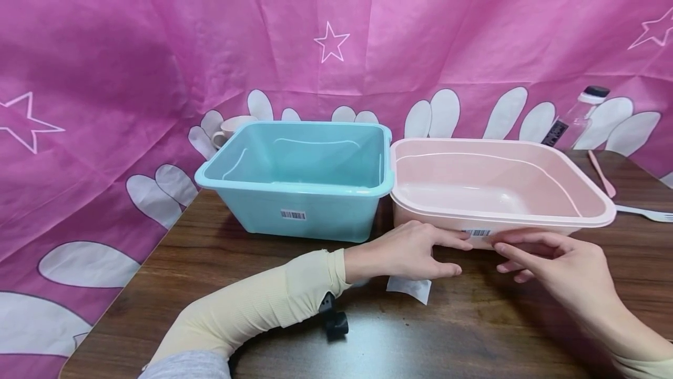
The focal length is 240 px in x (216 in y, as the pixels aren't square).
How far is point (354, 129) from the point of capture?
0.453m

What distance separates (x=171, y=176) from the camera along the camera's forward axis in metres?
0.476

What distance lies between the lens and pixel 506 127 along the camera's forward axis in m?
0.600

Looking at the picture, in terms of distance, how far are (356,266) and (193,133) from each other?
0.486 metres

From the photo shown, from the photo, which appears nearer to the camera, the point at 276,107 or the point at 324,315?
the point at 324,315

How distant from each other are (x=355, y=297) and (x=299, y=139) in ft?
1.077

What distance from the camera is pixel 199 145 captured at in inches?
21.79

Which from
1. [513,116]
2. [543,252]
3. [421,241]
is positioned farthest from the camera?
[513,116]

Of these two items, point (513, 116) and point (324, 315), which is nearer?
point (324, 315)

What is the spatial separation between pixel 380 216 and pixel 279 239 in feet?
0.676

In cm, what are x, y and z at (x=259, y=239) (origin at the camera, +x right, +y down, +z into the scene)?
(-13.3, 10.1, 44.9)

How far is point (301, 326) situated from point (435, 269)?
0.614 feet

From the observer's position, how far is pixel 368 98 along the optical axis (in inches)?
21.61

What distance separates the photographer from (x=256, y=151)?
487 millimetres

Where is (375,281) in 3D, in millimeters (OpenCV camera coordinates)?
(70, 158, 378)

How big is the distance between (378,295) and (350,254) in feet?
0.390

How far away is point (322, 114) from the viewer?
0.593 metres

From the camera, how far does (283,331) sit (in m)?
0.318

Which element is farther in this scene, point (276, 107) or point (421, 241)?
point (276, 107)

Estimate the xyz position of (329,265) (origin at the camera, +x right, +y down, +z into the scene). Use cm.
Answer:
(-0.2, 9.8, 28.3)

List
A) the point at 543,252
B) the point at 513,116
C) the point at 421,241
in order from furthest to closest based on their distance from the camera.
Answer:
the point at 513,116
the point at 543,252
the point at 421,241

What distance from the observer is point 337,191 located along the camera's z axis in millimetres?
350

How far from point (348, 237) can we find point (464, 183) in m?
0.260
